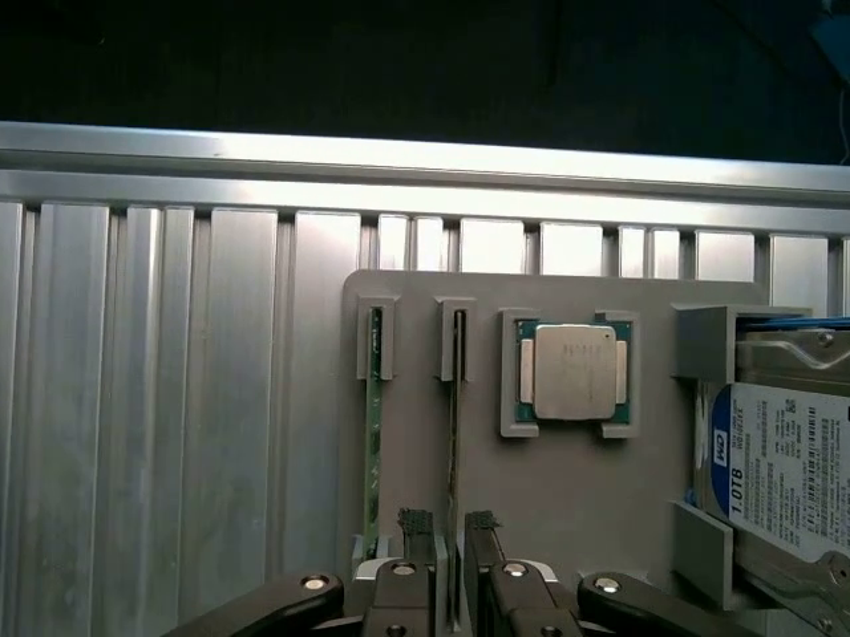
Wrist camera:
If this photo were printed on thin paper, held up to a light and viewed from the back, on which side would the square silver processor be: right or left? left
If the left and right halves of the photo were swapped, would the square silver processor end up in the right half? no
